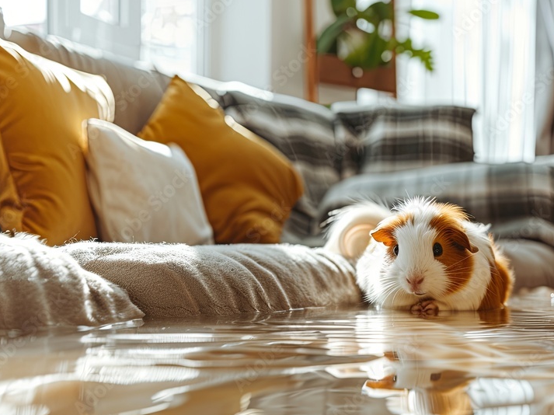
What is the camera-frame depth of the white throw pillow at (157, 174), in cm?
158.6
